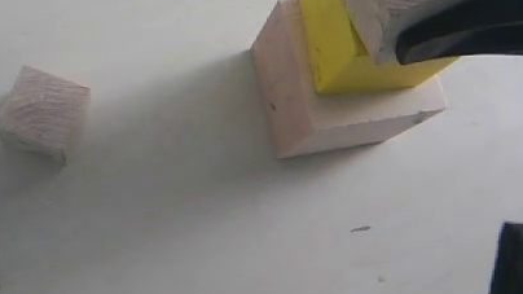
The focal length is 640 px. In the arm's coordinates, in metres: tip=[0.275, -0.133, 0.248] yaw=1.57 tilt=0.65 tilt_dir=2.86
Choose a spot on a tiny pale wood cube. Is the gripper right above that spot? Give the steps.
Tiny pale wood cube: pixel (43, 112)
Where the gripper would land: (149, 267)
Gap right in the image ≈ -0.063 m
Gap up in the image ≈ 0.081 m
Image right, in the arm's axes = (cos(yaw), sin(yaw)) = (cos(1.57), sin(1.57)) = (0.001, 1.000)
Image up, in the arm's axes = (-sin(yaw), cos(yaw)) = (-1.000, 0.001)
Move = gap right × image right + gap up × image up = -0.063 × (0.001, 1.000) + 0.081 × (-1.000, 0.001) = (-0.081, -0.063) m
New position = tip + move = (0.275, -0.133) + (-0.081, -0.063) = (0.194, -0.196) m
Distance to move = √((-0.081)² + (-0.063)²) = 0.103 m
Lined up (within 0.02 m)? 0.103 ≥ 0.02, so no
